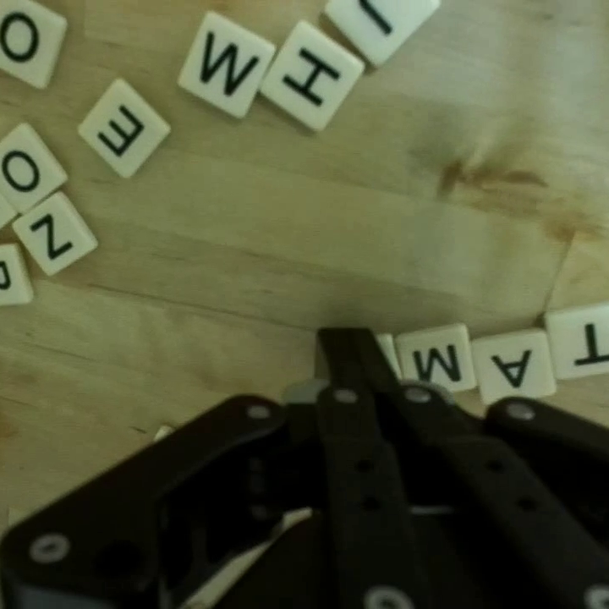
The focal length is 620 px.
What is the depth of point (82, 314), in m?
0.191
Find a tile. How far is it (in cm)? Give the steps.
Position in the image: (125, 129)
Edges: (97, 103), (150, 155)
Span in pixels = sqrt((150 - 97)^2 + (155 - 103)^2) = 74 px
Real span ≈ 1.9 cm
Distance = focal length * real span / span in pixels = 620 * 1.9 / 74 = 15.9 cm
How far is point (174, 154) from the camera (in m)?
0.165
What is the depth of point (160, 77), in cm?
15.8
